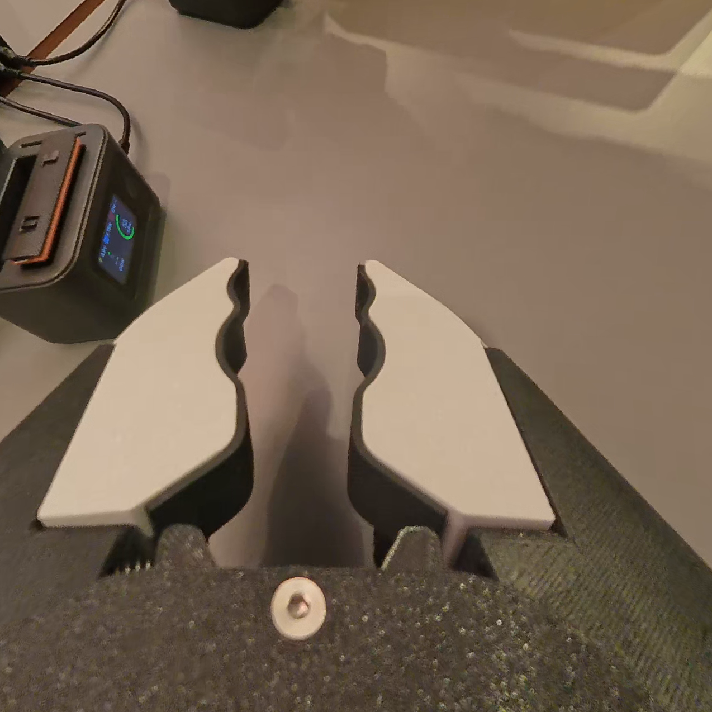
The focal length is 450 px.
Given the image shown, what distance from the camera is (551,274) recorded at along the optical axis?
170mm

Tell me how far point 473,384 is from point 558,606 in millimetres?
37

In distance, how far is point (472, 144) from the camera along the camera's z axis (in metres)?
0.195

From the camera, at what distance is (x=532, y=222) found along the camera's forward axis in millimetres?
178

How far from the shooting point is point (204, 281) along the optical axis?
108mm

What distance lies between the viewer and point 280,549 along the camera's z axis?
5.85 inches

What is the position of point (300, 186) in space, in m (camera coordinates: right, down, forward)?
(-0.026, -0.080, 0.197)

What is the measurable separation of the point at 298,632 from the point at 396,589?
1.2cm

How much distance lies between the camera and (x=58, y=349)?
0.598 ft

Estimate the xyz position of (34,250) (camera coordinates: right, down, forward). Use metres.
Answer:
(-0.104, -0.035, 0.132)

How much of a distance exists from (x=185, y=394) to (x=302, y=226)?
128mm

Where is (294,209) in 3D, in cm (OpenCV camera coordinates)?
(-2.8, -6.8, 19.4)

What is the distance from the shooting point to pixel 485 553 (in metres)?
0.065

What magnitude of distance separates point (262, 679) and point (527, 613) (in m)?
0.029

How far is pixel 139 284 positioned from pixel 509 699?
17.4cm

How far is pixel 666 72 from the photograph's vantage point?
0.640 ft

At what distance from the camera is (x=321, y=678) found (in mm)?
49
